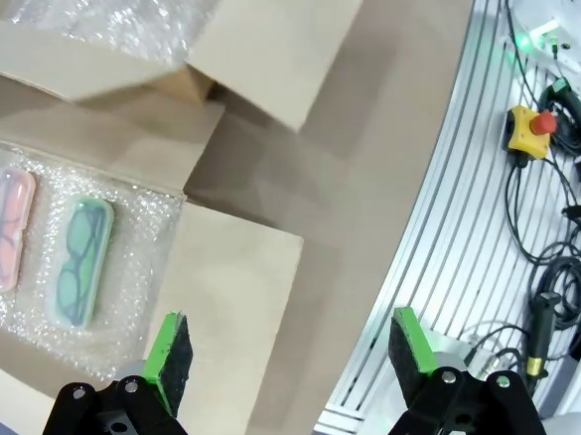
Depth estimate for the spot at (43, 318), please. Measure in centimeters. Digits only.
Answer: 38.8
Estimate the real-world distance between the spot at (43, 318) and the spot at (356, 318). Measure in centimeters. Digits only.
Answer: 41.0
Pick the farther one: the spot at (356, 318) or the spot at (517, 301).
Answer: spot at (517, 301)
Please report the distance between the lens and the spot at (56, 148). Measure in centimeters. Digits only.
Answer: 31.6
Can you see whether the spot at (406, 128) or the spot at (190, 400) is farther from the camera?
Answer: spot at (406, 128)
